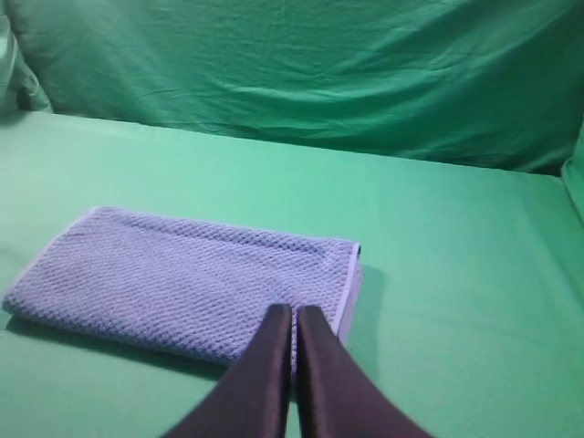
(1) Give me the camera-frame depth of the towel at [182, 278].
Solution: 55.0 centimeters
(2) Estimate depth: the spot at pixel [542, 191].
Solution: 70.5 centimeters
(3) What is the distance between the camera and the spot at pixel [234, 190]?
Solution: 74.4 centimeters
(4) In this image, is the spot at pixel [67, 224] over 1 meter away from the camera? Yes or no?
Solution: no
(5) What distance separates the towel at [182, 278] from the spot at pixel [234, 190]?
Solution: 22.9 centimeters
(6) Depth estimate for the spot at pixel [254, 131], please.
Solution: 92.5 centimeters
